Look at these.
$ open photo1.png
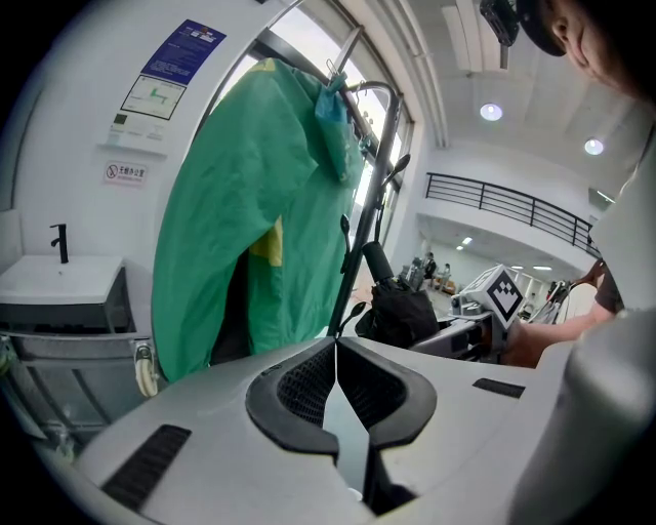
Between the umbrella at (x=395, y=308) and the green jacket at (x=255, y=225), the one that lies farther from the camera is the umbrella.
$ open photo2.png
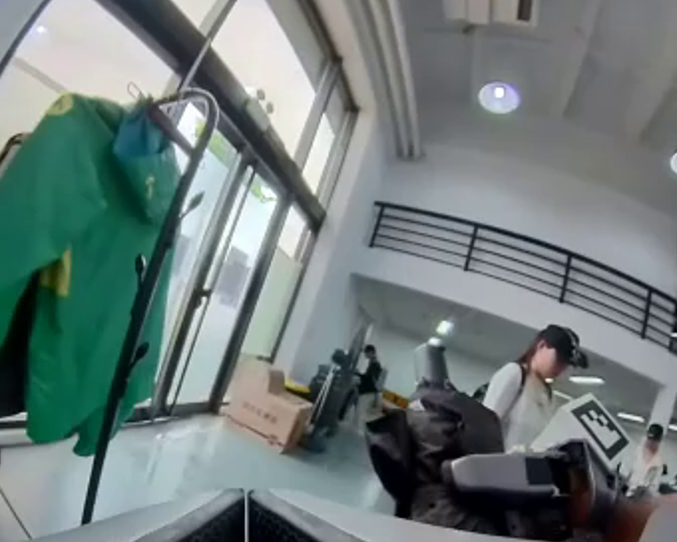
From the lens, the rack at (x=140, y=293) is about 45.1 cm away.
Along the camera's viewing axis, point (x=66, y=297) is 35.6 cm out.
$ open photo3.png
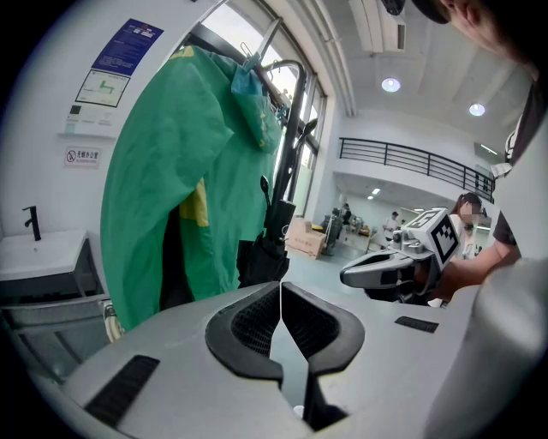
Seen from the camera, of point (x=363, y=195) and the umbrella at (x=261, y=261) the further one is point (x=363, y=195).
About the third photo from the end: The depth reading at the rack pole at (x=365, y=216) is 27.4 cm.
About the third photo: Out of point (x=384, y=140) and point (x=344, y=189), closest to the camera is point (x=384, y=140).
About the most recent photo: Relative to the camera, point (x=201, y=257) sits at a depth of 22.3 cm.
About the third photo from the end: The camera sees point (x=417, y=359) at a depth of 6.5 cm.
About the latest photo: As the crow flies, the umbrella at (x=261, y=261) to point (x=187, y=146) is 22.3 cm.
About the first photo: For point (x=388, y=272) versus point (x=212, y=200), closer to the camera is point (x=212, y=200).
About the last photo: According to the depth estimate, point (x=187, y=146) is 13.3 cm from the camera.
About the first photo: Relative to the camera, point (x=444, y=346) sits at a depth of 14.6 cm.
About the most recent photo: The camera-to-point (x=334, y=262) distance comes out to 253.5 cm.
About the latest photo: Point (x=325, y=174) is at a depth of 342.4 cm.
